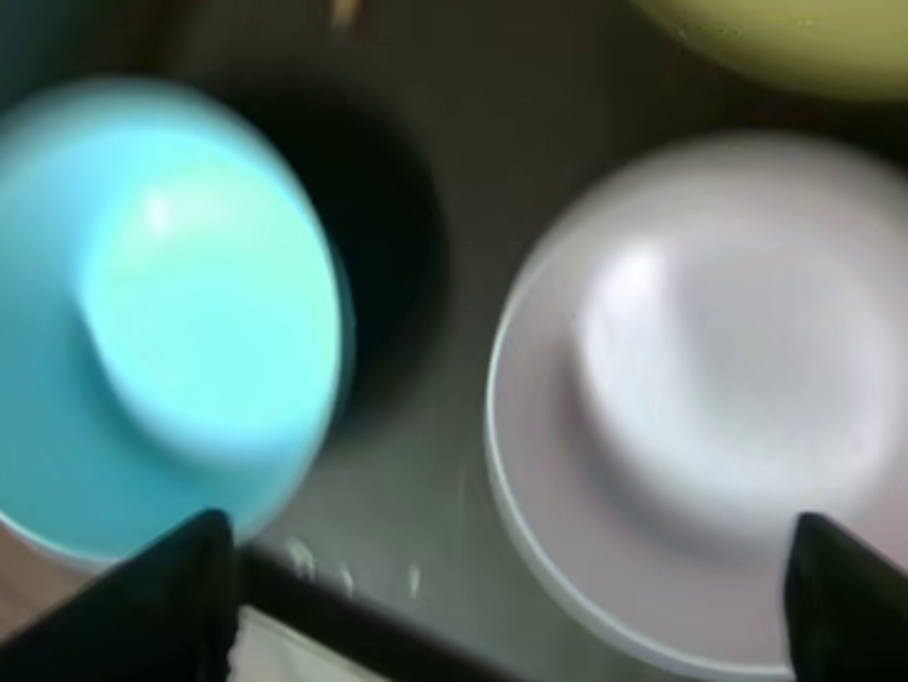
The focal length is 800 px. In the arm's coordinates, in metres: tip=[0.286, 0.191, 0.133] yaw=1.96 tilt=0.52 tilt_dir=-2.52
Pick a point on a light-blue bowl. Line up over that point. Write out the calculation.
Light-blue bowl: at (62, 387)
Spot straight below the gripper: (565, 451)
Gap right in the image ≈ -0.151 m
Gap up in the image ≈ 0.017 m
Image right, in the arm's axes = (cos(yaw), sin(yaw)) = (cos(1.96), sin(1.96)) = (-0.379, 0.925)
Image up, in the arm's axes = (-sin(yaw), cos(yaw)) = (-0.925, -0.379)
Move = gap right * image right + gap up * image up = -0.151 * (-0.379, 0.925) + 0.017 * (-0.925, -0.379) = (0.042, -0.146) m
Target = tip + move = (0.286, 0.191) + (0.042, -0.146) = (0.328, 0.045) m
Length of the move = sqrt(0.042^2 + (-0.146)^2) = 0.152 m
Lined up already (within 0.02 m)? 0.152 >= 0.02, so no
